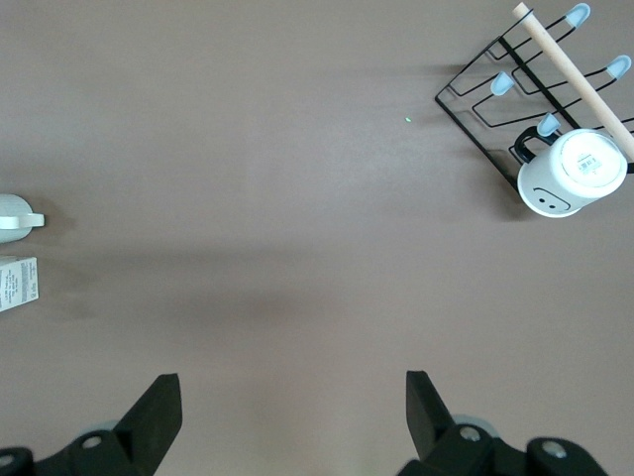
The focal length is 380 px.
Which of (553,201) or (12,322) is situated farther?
(12,322)

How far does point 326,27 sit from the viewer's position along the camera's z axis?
1.905 feet

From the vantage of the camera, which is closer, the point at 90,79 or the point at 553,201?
the point at 553,201

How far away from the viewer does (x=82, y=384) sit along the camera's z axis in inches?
25.85

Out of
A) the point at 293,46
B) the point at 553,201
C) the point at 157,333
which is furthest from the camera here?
the point at 157,333

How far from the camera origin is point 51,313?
644 millimetres

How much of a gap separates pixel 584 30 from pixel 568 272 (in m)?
0.372

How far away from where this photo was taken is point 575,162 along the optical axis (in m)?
0.455

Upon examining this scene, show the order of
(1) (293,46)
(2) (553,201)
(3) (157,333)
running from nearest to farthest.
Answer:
1. (2) (553,201)
2. (1) (293,46)
3. (3) (157,333)

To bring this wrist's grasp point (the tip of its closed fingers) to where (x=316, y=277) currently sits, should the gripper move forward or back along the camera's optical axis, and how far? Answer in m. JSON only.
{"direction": "forward", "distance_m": 0.466}

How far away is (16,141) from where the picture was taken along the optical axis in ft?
1.996

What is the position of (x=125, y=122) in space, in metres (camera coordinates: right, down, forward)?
(-0.308, -0.185, 0.603)

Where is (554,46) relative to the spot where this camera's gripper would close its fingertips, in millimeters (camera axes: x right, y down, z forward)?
(274, -277, 262)

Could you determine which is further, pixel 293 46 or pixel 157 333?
pixel 157 333

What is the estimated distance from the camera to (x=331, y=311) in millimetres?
637

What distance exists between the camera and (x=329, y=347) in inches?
25.38

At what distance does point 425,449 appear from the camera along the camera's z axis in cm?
12.0

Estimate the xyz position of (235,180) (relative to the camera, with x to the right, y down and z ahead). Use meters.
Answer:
(-0.134, -0.093, 0.612)

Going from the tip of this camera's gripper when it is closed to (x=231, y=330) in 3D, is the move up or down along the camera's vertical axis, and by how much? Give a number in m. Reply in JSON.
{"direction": "down", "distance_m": 0.093}

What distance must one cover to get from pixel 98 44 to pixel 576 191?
2.324 ft

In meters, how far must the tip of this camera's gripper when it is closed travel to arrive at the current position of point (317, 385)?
0.525

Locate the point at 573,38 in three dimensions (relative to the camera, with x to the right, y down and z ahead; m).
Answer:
(0.384, -0.305, 0.576)

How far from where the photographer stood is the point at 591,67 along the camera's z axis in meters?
0.580

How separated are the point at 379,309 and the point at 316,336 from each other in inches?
4.53

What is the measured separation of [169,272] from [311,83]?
37.9 centimetres

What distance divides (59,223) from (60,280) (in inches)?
3.74

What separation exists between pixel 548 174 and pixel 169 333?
61.2 cm
